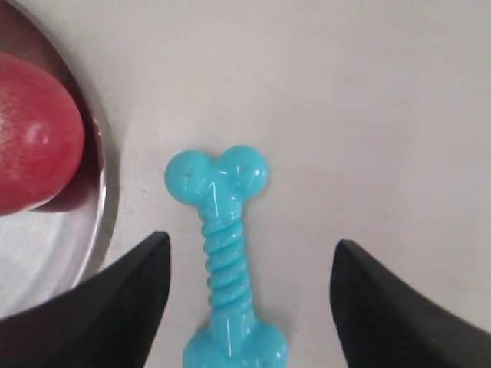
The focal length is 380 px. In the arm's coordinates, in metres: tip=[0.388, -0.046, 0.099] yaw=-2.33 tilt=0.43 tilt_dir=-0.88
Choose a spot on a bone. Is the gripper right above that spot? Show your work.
Bone: at (223, 254)
Going straight down, the gripper lands at: (234, 239)
Gap right in the image ≈ -0.005 m
Gap up in the image ≈ -0.008 m
Image right, in the arm's axes = (cos(yaw), sin(yaw)) = (cos(-2.33), sin(-2.33)) = (-0.688, -0.725)
Image up, in the arm's axes = (-sin(yaw), cos(yaw)) = (0.725, -0.688)
Move = gap right · image right + gap up · image up = -0.005 · (-0.688, -0.725) + (-0.008) · (0.725, -0.688) = (-0.002, 0.009) m
Goal = tip + move = (0.388, -0.046) + (-0.002, 0.009) = (0.386, -0.037) m
Length of the move = √((-0.002)² + 0.009²) = 0.009 m
Lined up (within 0.02 m)? 0.009 < 0.02, so yes
